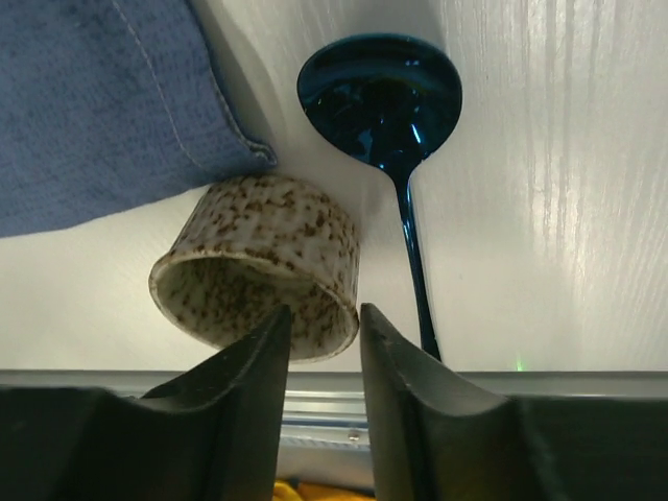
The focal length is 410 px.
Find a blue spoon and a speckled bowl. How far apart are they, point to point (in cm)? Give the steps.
Blue spoon: pixel (379, 94), depth ~ 9.1 cm
Speckled bowl: pixel (265, 240), depth ~ 11.8 cm
Offset across the image ~ 4.4 cm
Depth offset = 11.8 - 9.1 = 2.7 cm
Straight-line distance = sqrt(offset across the image**2 + depth offset**2) = sqrt(4.4**2 + 2.7**2) = 5.2 cm
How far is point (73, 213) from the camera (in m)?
0.166
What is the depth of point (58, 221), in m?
0.172
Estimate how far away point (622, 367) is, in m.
0.208
